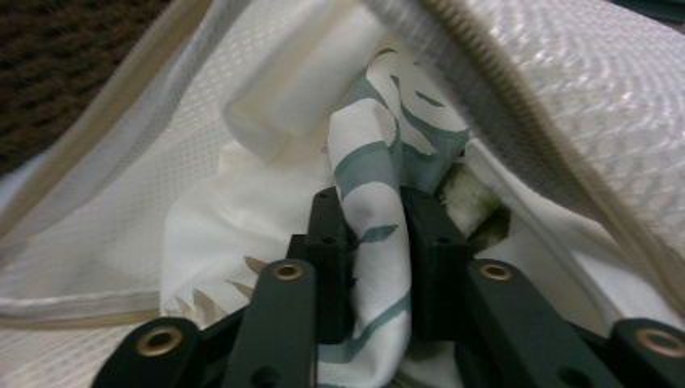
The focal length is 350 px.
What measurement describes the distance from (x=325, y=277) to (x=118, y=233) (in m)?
0.129

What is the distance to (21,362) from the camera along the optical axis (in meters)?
0.121

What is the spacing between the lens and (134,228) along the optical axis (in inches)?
6.35

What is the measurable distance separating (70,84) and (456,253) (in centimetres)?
22.2

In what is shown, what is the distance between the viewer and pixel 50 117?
188 millimetres

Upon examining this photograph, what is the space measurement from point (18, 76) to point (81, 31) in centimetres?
4.0

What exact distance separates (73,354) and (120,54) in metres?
0.176

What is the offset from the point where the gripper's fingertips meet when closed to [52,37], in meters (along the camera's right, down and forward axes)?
(-0.156, -0.088, 0.065)

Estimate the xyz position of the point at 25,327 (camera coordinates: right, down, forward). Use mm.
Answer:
(-116, 49, 128)

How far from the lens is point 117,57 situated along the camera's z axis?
211mm

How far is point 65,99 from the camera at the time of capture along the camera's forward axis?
19.2 centimetres

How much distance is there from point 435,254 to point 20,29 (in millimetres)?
213

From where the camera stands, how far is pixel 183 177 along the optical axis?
0.173 meters

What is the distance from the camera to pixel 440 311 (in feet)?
0.245

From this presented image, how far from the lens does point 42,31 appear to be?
0.566 feet

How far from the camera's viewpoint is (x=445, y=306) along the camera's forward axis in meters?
0.074

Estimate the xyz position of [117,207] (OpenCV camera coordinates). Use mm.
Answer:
(-106, 6, 165)

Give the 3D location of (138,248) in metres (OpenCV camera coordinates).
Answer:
(-0.090, 0.024, 0.155)
